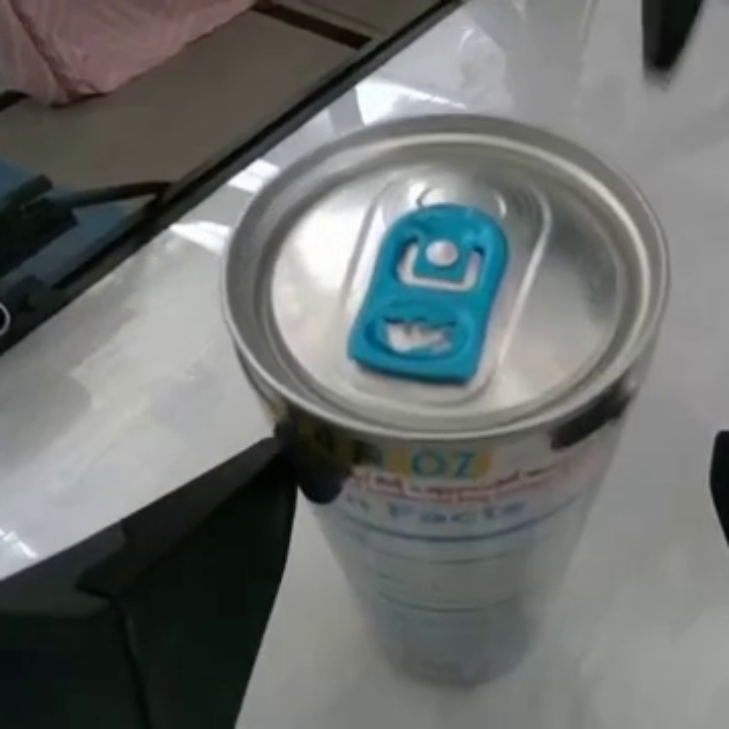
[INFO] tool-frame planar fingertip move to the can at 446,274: 0.009 m to the left, 0.036 m up
